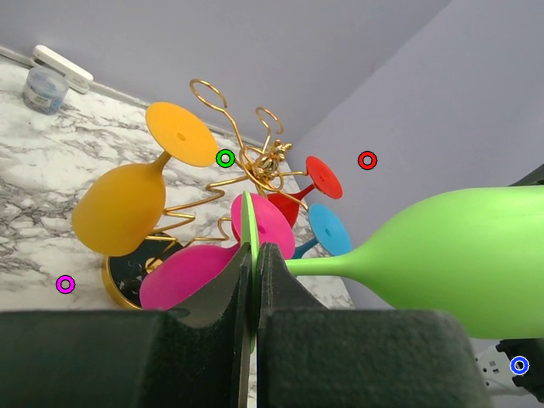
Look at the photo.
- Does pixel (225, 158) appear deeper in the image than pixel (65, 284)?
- Yep
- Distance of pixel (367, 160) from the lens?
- About 100.1 centimetres
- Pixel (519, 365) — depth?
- About 47.1 centimetres
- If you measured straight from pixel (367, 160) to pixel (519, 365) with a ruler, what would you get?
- About 64.9 centimetres
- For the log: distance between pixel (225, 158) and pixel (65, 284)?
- About 53.5 centimetres
